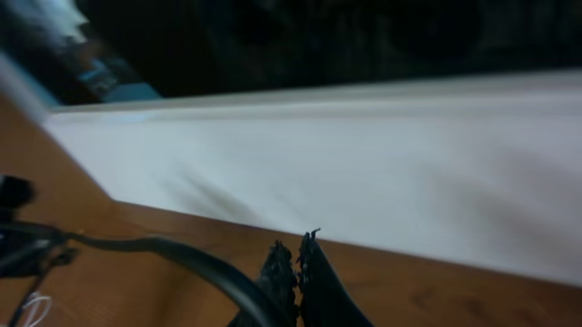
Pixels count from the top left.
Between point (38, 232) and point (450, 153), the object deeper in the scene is point (450, 153).
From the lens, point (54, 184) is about 928 millimeters away.
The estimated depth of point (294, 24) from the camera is 511 millimeters.
